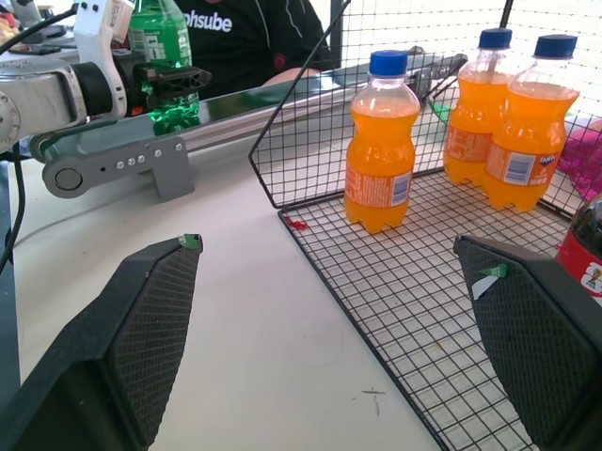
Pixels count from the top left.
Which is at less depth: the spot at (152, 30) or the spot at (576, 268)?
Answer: Comparing the spot at (152, 30) and the spot at (576, 268), the smaller distance from the camera belongs to the spot at (576, 268).
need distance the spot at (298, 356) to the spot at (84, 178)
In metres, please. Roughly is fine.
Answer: The segment joining the spot at (298, 356) and the spot at (84, 178) has a length of 0.27 m.
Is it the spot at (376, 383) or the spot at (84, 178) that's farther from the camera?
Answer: Between the spot at (376, 383) and the spot at (84, 178), the greater distance from the camera belongs to the spot at (84, 178).
